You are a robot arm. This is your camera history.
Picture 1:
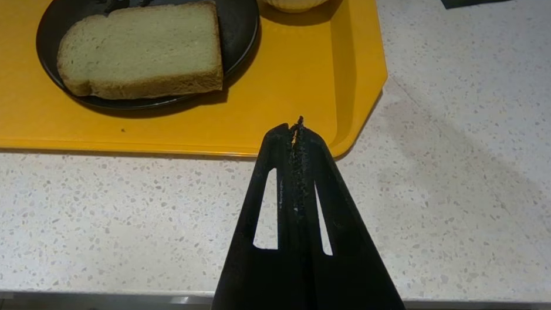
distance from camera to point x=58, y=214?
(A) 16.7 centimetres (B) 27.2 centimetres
B
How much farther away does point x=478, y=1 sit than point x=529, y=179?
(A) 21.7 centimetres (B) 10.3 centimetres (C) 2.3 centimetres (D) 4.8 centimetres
B
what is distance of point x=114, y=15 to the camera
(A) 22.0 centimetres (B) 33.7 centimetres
B
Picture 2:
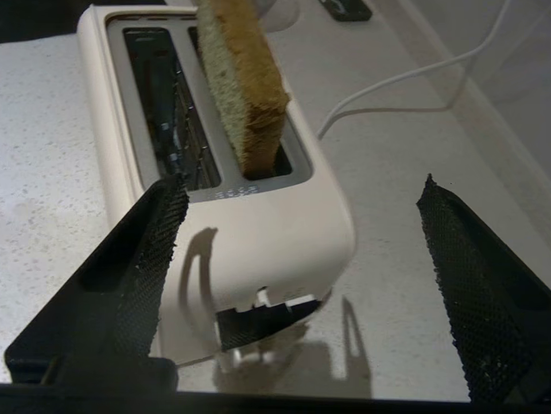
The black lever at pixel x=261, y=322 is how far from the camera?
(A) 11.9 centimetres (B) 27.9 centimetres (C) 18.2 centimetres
C
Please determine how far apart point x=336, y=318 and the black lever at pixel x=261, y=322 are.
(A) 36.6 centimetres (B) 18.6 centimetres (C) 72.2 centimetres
B
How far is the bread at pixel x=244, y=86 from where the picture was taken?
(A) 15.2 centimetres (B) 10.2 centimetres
A
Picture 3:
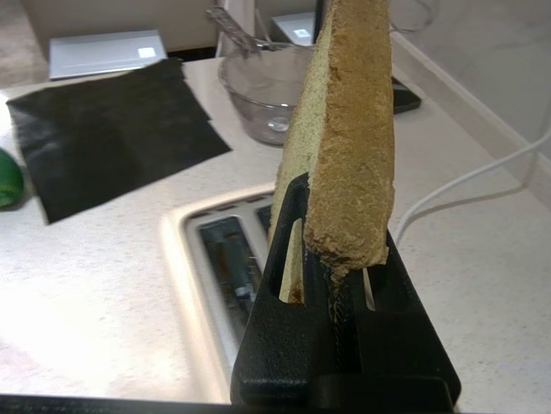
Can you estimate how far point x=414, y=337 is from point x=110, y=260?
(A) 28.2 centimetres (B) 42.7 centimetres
B
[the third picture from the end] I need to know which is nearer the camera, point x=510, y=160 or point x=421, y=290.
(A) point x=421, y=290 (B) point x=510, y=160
A
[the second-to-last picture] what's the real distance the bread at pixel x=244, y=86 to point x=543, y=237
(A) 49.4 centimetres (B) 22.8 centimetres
A
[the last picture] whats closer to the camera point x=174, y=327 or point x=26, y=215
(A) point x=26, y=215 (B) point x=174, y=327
B
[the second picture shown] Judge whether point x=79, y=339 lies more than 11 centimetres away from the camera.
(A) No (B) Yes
A
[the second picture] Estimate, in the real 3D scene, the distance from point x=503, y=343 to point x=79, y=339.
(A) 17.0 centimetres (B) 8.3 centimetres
B
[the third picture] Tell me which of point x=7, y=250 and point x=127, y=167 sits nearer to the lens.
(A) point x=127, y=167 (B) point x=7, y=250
B
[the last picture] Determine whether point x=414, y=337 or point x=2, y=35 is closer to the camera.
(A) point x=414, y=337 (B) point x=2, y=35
A
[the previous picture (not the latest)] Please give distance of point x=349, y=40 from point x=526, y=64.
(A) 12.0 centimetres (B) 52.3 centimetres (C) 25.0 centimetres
C
